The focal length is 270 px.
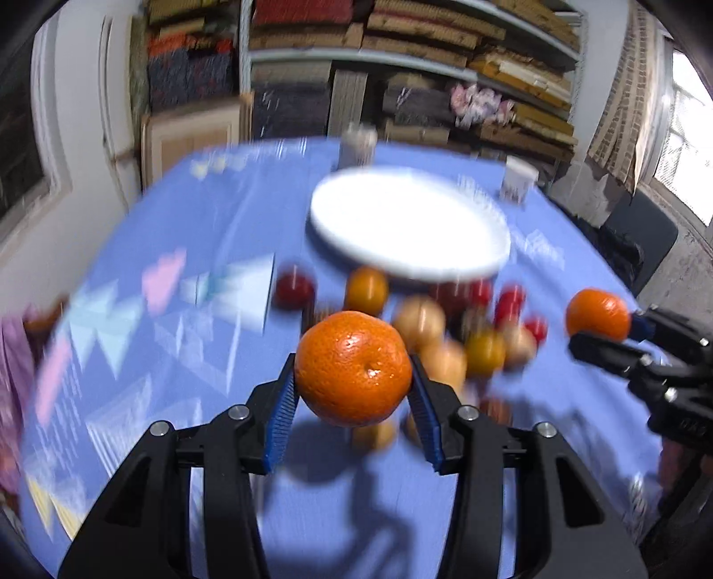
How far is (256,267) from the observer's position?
280 mm

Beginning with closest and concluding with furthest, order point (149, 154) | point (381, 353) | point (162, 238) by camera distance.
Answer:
point (381, 353) → point (162, 238) → point (149, 154)

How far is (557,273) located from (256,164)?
569mm

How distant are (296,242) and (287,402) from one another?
0.804 ft

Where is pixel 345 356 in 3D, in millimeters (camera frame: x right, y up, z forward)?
(-2, -22, 93)

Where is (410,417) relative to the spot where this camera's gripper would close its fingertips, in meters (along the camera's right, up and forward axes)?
(0.042, -0.055, 0.050)

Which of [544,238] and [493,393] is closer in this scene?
[493,393]

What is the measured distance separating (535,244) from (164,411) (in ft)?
1.705

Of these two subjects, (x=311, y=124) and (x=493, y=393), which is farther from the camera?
(x=311, y=124)

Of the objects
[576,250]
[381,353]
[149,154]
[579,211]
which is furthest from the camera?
[579,211]

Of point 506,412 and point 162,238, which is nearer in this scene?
point 506,412

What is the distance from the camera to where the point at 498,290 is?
286 mm

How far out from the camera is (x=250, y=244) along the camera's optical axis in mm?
306

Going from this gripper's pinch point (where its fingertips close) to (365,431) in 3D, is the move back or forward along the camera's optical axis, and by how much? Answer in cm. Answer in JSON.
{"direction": "forward", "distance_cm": 2.4}

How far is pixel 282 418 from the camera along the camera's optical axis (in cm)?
8.3

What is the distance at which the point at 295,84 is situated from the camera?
3.395ft

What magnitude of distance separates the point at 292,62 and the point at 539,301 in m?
1.413

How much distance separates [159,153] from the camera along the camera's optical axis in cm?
103.1

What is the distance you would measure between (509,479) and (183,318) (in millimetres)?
308

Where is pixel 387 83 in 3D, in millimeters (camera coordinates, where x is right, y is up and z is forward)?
(177, 1055, 1074)

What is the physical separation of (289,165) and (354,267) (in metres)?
0.325

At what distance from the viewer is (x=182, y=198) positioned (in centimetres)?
38.0

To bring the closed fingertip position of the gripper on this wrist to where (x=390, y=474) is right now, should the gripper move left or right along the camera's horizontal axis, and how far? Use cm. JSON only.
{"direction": "right", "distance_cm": 2.6}

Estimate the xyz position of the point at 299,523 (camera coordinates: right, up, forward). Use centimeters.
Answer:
(-3.3, -14.3, 12.4)

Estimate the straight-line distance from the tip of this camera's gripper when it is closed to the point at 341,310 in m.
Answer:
0.114

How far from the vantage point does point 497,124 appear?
1.085m

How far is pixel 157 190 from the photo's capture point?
1.295ft
